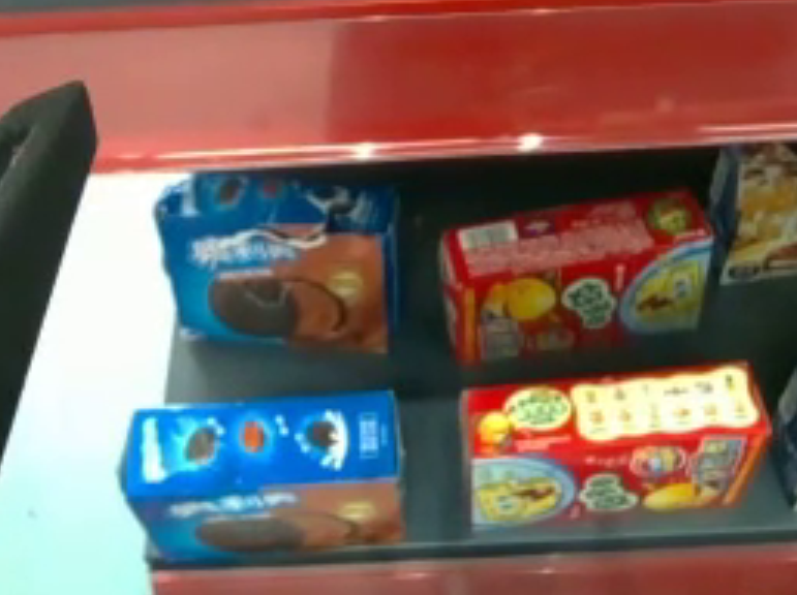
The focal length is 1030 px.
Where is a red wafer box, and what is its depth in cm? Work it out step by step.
Position in the image: (581, 277)
Opposite edges: (443, 298), (707, 259)
Span in pixels = √((707 - 443)² + (298 - 259)²) = 267 px
Physical span ≈ 15.1 cm
Depth = focal length · physical span / span in pixels = 1030 · 15.1 / 267 = 58.3 cm
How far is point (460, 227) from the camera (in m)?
0.608
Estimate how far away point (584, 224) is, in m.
0.581
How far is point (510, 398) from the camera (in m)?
0.520
